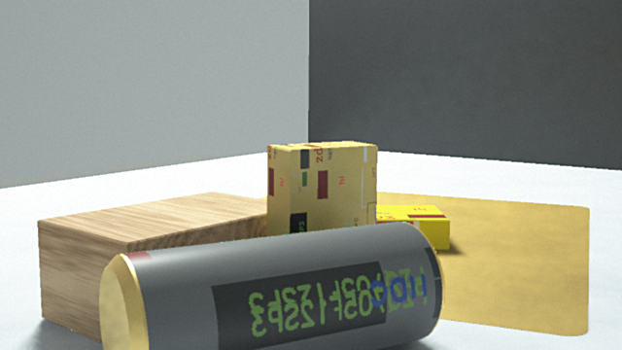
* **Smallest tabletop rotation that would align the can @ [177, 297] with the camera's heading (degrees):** 60
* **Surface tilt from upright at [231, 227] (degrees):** 1
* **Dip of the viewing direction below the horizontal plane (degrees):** 8
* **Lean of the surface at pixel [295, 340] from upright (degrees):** 14
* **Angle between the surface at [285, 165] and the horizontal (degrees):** 90
